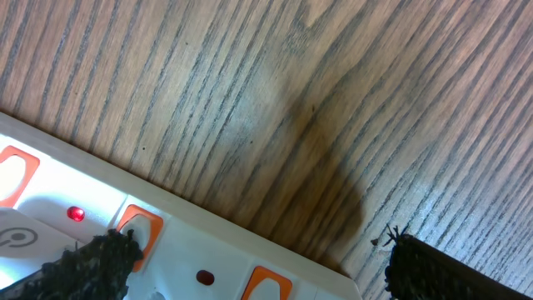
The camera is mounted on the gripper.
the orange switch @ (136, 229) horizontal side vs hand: left
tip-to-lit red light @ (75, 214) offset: left by 7.1 centimeters, up by 0.7 centimeters, forward by 0.9 centimeters
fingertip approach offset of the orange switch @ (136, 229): 0.7 centimeters
